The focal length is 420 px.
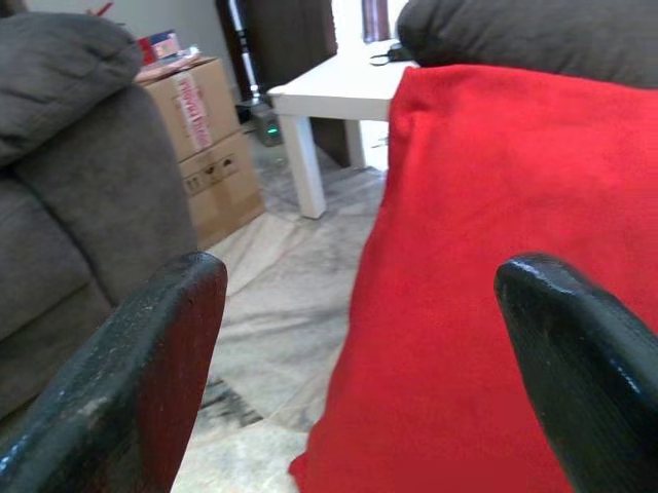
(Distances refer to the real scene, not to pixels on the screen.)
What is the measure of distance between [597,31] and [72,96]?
610mm

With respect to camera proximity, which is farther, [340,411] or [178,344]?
[340,411]

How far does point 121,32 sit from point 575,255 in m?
0.658

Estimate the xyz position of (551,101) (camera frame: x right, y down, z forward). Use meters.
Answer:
(0.186, -0.123, 0.351)

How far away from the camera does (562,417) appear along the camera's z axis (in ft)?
0.242

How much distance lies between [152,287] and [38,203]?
0.652 meters

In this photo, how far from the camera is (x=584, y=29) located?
1.153 feet

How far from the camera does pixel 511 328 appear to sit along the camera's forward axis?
0.093 m

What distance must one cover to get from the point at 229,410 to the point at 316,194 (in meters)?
0.555

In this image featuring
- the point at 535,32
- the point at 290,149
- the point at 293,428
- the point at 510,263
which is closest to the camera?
the point at 510,263

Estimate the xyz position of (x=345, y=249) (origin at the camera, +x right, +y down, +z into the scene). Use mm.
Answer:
(35, 7, 995)

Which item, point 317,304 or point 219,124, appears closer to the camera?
point 317,304

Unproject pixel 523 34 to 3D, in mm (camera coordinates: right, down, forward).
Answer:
(170, -188, 368)

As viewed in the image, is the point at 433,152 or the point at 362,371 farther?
the point at 362,371

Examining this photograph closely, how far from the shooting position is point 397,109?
0.443 metres

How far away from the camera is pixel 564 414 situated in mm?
73

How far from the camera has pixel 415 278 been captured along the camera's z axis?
0.402 meters

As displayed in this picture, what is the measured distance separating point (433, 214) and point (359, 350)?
170mm

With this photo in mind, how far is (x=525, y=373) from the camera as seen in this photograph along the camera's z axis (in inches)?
3.42

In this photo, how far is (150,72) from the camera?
87.3cm

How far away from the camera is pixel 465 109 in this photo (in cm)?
39.1

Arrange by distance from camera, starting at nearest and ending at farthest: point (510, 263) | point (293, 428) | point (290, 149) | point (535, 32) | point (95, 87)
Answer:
point (510, 263)
point (535, 32)
point (95, 87)
point (293, 428)
point (290, 149)

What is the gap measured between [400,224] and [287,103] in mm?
597
